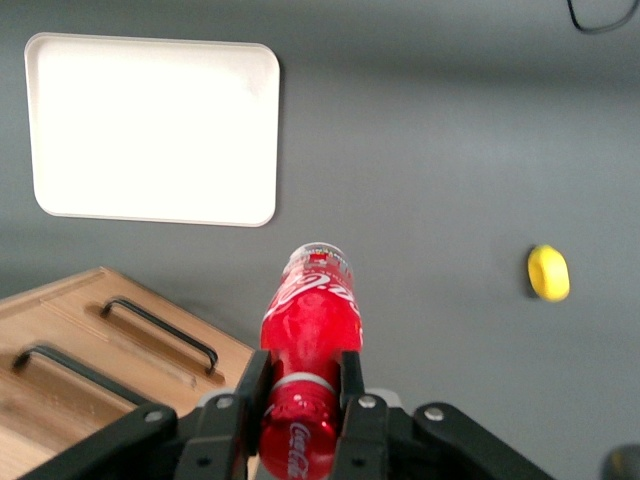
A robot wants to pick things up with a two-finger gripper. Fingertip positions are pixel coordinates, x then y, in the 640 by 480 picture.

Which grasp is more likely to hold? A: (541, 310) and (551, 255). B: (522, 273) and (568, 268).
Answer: B

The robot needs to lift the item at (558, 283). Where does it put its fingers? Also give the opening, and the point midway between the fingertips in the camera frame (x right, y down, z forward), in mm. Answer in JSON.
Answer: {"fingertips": [[540, 299], [553, 244]], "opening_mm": 90, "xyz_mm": [349, 50, 601]}

